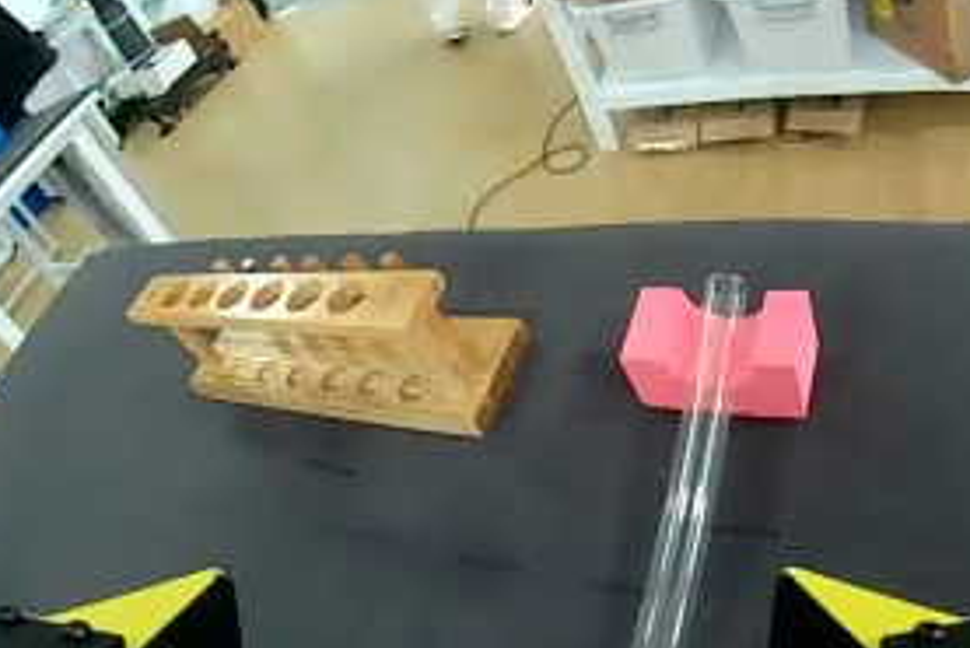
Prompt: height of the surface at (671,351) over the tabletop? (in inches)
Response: About 1.4in.

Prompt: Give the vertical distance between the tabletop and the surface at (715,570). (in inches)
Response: About 0.0in.

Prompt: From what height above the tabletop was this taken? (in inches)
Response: About 11.0in.

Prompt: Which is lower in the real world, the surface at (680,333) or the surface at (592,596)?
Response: The surface at (592,596).

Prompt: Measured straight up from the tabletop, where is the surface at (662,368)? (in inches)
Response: About 1.2in.

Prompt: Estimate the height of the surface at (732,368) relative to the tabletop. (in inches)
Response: About 1.0in.

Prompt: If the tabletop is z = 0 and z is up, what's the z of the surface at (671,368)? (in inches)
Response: About 1.2in.

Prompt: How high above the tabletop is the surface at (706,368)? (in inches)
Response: About 1.2in.

